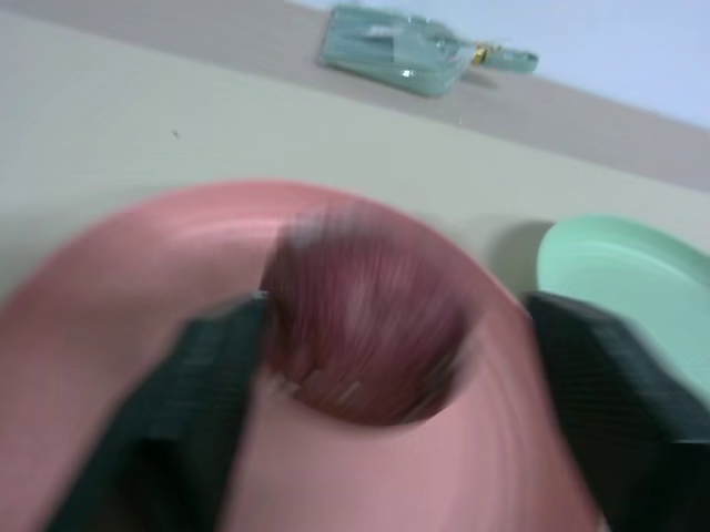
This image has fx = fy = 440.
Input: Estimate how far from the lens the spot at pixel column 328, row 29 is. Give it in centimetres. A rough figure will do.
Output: roughly 43 cm
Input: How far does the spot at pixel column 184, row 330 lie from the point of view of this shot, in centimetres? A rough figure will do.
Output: roughly 8 cm
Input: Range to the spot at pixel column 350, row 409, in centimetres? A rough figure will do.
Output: roughly 10 cm
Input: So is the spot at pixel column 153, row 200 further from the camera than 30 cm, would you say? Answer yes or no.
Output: no
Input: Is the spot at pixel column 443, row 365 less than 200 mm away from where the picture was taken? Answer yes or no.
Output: yes
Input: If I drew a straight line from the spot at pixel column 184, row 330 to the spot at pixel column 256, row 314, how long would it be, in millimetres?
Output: roughly 16 mm
